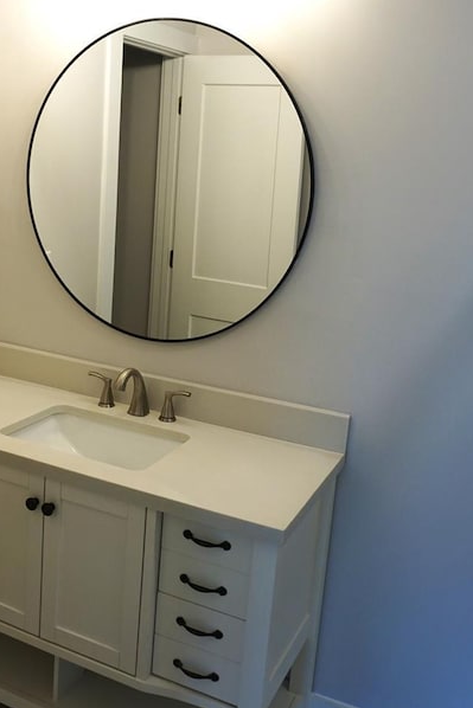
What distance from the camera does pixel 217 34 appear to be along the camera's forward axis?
188 centimetres

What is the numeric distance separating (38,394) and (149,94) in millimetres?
921

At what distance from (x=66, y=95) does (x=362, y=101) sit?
2.79 feet

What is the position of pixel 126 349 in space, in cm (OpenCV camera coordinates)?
(-32, -1, 218)

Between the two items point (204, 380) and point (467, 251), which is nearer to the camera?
point (467, 251)

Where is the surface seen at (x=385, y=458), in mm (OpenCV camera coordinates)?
(367, 256, 1950)

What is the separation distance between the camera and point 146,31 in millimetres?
1957

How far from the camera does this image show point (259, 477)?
70.7 inches

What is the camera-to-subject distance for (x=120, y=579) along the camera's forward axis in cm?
176

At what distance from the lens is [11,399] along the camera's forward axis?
2163 millimetres

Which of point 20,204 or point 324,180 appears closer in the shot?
point 324,180

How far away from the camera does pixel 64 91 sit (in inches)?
82.6

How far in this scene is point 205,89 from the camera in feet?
6.27

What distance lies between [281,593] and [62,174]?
1.28 metres

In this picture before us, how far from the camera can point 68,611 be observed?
184 centimetres

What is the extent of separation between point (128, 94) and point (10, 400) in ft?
3.03

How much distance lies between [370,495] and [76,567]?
74 centimetres

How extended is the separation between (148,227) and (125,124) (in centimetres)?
29

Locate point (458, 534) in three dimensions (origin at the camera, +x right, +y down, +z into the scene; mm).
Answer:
(527, 428, 1915)

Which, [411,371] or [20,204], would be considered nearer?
[411,371]

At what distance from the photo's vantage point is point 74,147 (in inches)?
83.4
